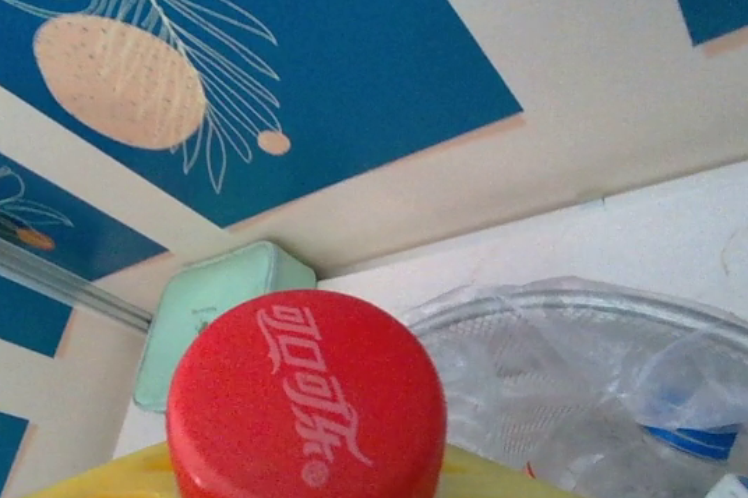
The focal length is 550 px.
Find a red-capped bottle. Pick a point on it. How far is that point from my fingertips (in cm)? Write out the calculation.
Where the fingertips would meet: at (307, 463), depth ≈ 9.4 cm
Red-capped bottle: at (307, 408), depth ≈ 5.8 cm
Ahead = object depth - fingertip depth = 5.8 - 9.4 = -3.6 cm
Right of the fingertips ≈ -0.1 cm
Down from the fingertips ≈ -1.9 cm
Total distance = √(ahead² + right² + down²) = √((-3.6)² + (-0.1)² + (-1.9)²) = 4.1 cm
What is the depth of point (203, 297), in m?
0.776
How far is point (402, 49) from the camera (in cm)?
43.9
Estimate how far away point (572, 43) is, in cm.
40.7
